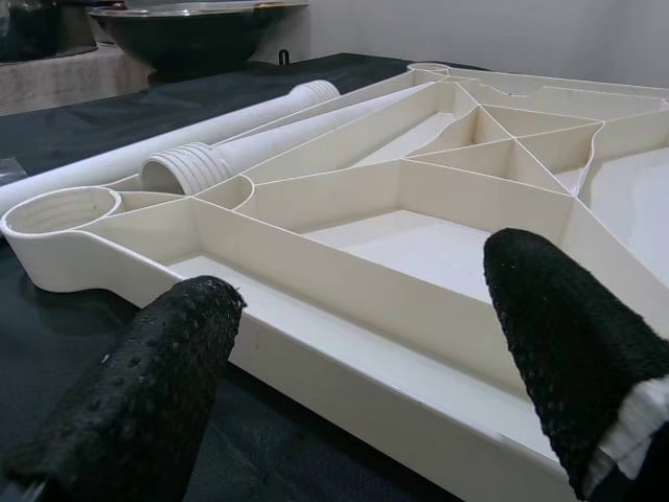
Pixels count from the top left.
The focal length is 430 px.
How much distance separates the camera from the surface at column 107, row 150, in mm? Around 399 mm
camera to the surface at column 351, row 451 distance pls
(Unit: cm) Around 15.2 cm
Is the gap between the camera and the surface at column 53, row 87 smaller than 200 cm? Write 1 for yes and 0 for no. 1
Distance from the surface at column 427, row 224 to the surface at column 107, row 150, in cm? Around 31.6 cm
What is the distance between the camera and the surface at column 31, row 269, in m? Around 0.213 m
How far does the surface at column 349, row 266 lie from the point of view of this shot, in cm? Around 18.1 cm
